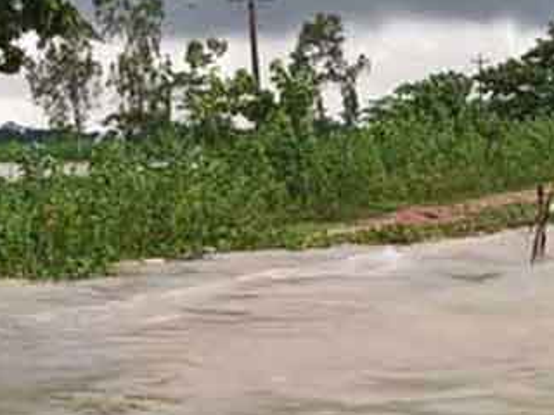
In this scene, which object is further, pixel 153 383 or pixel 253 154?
pixel 253 154

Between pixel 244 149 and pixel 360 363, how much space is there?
16.5 m

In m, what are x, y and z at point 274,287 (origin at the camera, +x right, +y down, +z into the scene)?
(-0.02, 0.93, 15.40)

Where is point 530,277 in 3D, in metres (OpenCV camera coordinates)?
(3.01, 0.84, 15.63)

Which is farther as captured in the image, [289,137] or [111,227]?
[289,137]

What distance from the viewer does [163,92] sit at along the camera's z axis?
2277 inches

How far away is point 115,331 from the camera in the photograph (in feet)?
41.7

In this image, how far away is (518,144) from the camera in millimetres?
34536

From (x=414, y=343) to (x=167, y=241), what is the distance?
9.19m

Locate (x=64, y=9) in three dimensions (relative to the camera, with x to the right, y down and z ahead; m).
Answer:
(-1.65, -1.57, 10.89)

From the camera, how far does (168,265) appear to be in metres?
18.3

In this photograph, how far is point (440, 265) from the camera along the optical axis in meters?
17.2

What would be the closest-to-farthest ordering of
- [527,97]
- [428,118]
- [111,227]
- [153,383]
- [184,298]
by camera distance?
1. [153,383]
2. [184,298]
3. [111,227]
4. [428,118]
5. [527,97]

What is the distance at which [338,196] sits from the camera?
89.2 ft

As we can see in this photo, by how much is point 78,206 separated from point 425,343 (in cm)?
932

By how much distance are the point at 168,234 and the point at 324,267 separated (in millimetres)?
3703

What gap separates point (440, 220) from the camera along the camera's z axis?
80.0 ft

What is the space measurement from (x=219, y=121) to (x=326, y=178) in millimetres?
2868

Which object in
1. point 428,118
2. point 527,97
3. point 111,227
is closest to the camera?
point 111,227

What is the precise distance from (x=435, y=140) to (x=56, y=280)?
16107 mm

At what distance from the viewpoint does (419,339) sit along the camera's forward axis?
11535 mm

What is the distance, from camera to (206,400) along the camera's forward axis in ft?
30.6
